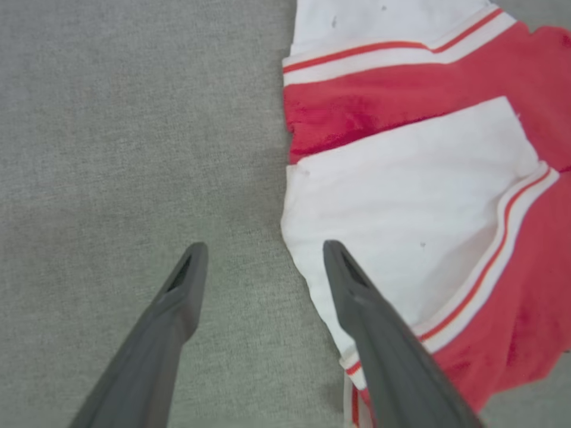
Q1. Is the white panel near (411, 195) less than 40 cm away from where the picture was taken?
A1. yes

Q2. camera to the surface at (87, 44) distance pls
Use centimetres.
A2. 17.1 cm

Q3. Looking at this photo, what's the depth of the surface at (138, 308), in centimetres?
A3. 15.9 cm

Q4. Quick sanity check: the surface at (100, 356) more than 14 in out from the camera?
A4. no

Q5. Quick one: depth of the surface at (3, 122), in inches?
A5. 6.3 in

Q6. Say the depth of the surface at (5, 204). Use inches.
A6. 6.2 in

